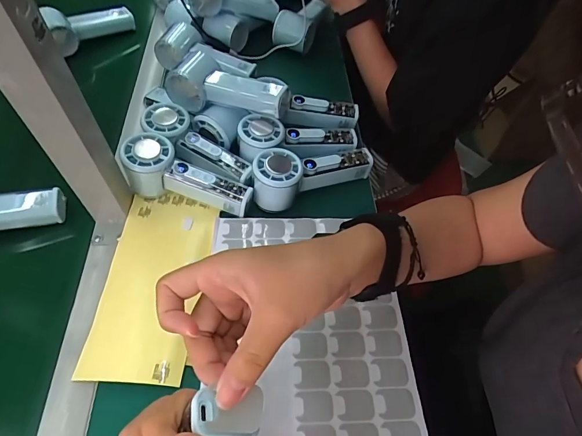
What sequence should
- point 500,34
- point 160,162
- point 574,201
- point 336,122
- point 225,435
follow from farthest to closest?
point 500,34, point 336,122, point 160,162, point 574,201, point 225,435

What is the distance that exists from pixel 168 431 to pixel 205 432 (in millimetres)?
21

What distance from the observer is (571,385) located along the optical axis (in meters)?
0.232

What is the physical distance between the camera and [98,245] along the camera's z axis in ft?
1.384

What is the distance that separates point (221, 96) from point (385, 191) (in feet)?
1.419

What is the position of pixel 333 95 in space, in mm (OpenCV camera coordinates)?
(89, -256, 774)

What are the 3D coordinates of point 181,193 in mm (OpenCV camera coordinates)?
(-130, -29, 442)

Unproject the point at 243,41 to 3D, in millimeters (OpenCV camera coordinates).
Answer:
(-78, -292, 613)

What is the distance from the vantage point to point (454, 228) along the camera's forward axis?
0.347 m

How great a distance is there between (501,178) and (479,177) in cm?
10.2

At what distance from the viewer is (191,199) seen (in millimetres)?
446

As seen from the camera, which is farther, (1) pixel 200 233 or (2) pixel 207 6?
(2) pixel 207 6

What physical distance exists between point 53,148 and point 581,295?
16.86 inches

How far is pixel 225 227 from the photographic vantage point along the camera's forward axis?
0.428m

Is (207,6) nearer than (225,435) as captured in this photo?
No

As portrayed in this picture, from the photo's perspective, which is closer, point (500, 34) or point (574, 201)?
point (574, 201)

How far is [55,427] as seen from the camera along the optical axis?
1.092ft

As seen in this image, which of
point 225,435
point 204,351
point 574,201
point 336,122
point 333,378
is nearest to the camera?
point 225,435

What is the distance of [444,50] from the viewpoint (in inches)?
21.96

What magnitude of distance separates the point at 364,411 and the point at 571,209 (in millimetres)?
238

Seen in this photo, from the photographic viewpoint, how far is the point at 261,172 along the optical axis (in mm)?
421

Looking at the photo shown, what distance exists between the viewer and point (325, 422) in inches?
12.71

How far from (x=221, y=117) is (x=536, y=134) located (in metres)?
0.961
